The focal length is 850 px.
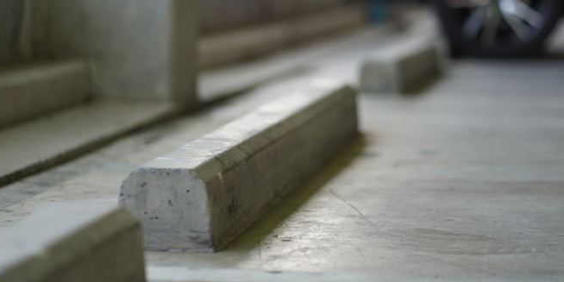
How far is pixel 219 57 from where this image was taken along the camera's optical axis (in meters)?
7.56

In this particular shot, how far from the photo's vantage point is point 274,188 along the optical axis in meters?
2.97

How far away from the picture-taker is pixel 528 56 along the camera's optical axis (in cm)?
772

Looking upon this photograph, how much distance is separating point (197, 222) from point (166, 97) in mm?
2665

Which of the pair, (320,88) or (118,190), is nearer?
(118,190)

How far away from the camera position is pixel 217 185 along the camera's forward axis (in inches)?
95.8

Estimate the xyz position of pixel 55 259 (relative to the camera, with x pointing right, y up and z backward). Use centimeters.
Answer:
(-44, -23, -166)

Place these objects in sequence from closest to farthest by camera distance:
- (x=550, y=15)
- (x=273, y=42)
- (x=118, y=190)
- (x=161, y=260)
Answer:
(x=161, y=260) < (x=118, y=190) < (x=550, y=15) < (x=273, y=42)

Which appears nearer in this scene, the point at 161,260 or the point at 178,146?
the point at 161,260

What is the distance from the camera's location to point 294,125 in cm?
326

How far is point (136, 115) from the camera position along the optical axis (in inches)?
181

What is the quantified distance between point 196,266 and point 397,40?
8.27 metres

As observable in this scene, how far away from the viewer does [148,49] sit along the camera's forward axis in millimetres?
4916

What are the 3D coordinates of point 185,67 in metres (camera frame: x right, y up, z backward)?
(-0.58, 0.44, -5.09)

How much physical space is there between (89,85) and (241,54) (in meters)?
3.26

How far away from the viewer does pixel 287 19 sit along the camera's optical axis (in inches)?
436

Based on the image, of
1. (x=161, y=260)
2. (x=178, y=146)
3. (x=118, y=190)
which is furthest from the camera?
(x=178, y=146)

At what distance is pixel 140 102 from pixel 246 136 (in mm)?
2240

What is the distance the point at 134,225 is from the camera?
197 centimetres

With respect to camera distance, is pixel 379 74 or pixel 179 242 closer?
pixel 179 242

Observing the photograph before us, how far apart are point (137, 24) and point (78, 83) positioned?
48 cm

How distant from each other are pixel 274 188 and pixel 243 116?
395 millimetres

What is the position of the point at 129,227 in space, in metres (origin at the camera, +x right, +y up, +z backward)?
(-0.35, -0.20, -1.95)
